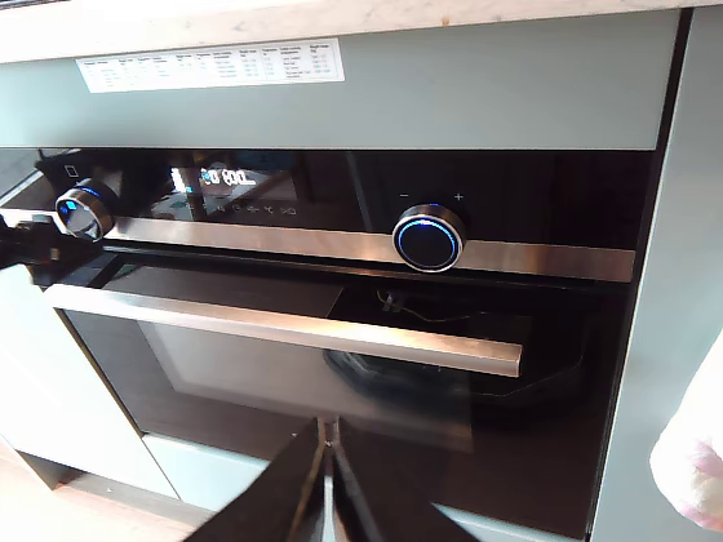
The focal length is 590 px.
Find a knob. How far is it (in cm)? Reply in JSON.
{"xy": [429, 232], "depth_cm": 43.8}
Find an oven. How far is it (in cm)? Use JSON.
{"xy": [434, 297], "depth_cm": 49.9}
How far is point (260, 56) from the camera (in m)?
0.389
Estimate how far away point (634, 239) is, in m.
0.396
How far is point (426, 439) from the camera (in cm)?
65.4
